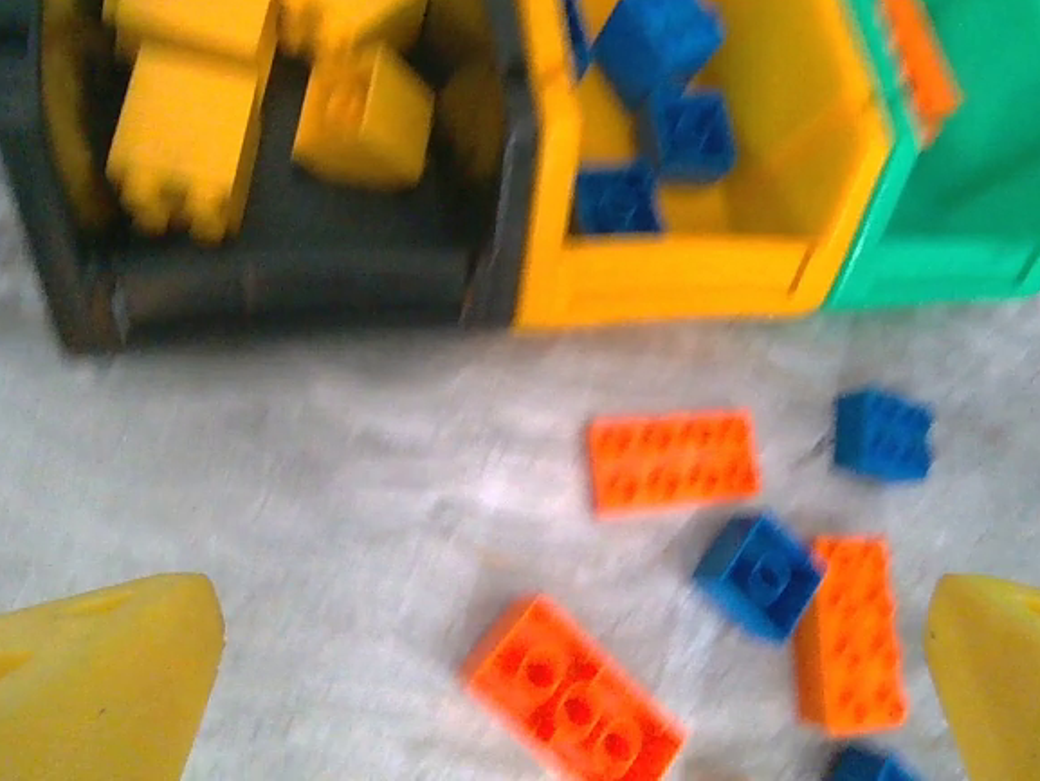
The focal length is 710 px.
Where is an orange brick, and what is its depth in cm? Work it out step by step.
Position in the image: (572, 693)
Edges: (536, 748), (613, 662)
Span in the image = √((613 - 536)² + (748 - 662)²) = 115 px
Physical span ≈ 3.2 cm
Depth = focal length · physical span / span in the image = 710 · 3.2 / 115 = 19.8 cm
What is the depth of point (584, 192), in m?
0.248
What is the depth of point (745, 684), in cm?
24.7
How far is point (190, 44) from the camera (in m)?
0.206
